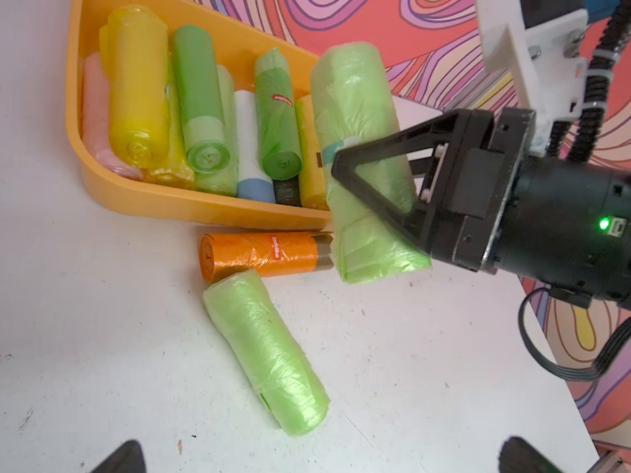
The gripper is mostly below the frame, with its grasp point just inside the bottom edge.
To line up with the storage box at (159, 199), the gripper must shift left.
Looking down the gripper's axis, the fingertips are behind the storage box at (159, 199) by 226 millimeters.
